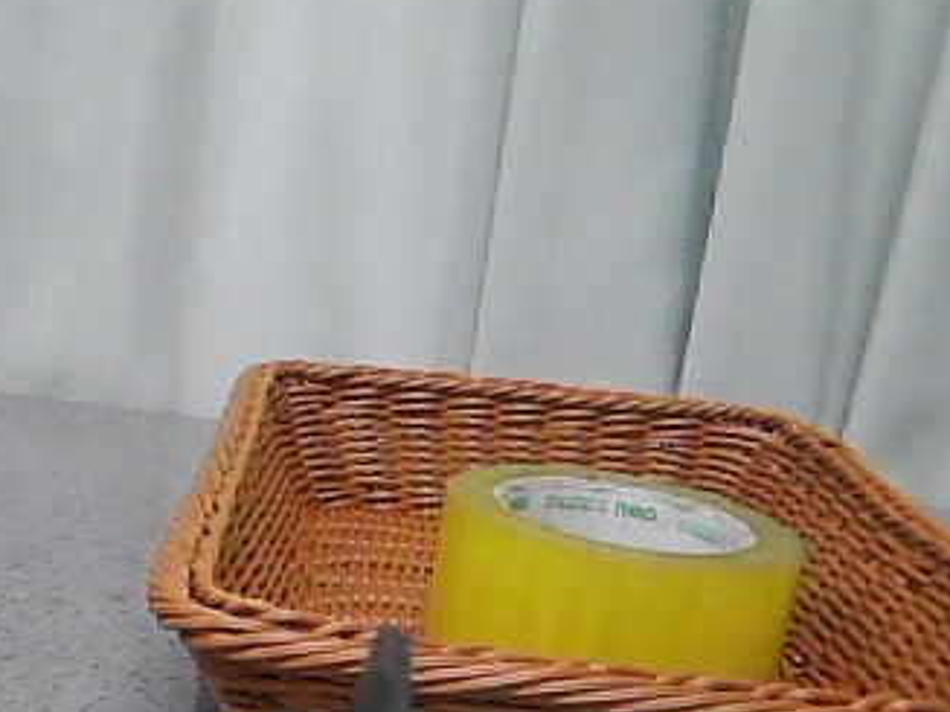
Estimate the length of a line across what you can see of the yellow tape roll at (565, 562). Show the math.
Actual span ≈ 10.4 cm
Edge pixels: (439, 544), (793, 593)
Apparent span = sqrt((793 - 439)^2 + (593 - 544)^2) = 357 px
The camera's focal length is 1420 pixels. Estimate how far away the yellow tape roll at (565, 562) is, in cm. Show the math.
Distance = focal length * actual span / apparent span = 1420 * 10.4 / 357 = 41.4 cm
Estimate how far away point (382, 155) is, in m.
0.75
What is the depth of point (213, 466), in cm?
42.2
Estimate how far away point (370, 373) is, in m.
0.62
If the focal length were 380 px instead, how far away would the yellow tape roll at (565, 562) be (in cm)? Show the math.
Distance = focal length * actual span / apparent span = 380 * 10.4 / 357 = 11.1 cm
